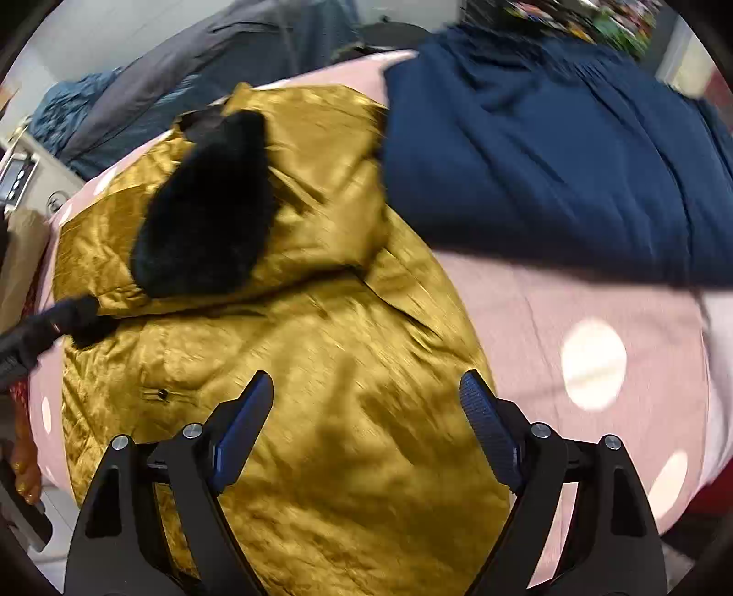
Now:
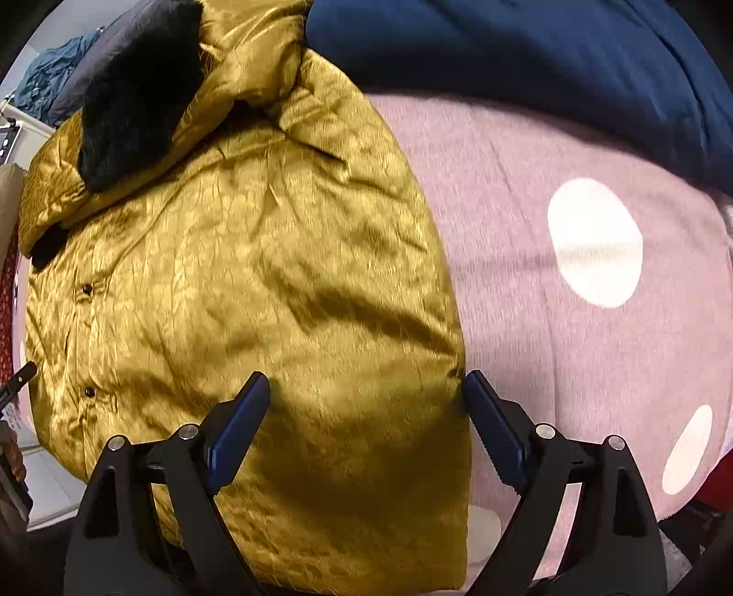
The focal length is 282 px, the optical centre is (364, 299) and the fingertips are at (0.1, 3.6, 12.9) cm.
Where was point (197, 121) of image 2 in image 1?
[288, 272]
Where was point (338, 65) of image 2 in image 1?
[412, 223]
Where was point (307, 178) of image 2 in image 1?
[399, 341]
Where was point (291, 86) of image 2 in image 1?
[377, 249]
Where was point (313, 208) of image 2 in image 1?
[408, 370]
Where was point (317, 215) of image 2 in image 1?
[413, 377]
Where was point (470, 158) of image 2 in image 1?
[512, 315]
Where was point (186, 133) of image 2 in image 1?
[274, 277]
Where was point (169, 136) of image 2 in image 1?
[248, 271]
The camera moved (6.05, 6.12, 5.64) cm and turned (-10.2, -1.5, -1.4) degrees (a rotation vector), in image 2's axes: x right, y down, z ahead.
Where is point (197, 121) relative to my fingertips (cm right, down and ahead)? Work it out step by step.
Match in image 1: (288, 272)
Lens distortion: too large to triangulate
Depth ≈ 13.8 cm
Right of the camera ≈ -11.4 cm
Down from the camera ≈ -12.1 cm
From the fingertips = (right, down, depth) - fingertips = (-11.4, -12.1, 13.8) - (0.1, 3.6, 12.9) = (-11.5, -15.7, 0.9) cm
Between the fingers? no
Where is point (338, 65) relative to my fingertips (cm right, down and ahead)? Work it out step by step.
Match in image 1: (412, 223)
Lens distortion: too large to triangulate
Depth ≈ 14.0 cm
Right of the camera ≈ -1.8 cm
Down from the camera ≈ -15.7 cm
From the fingertips = (right, down, depth) - fingertips = (-1.8, -15.7, 14.0) - (0.1, 3.6, 12.9) = (-1.9, -19.3, 1.1) cm
Between the fingers? no
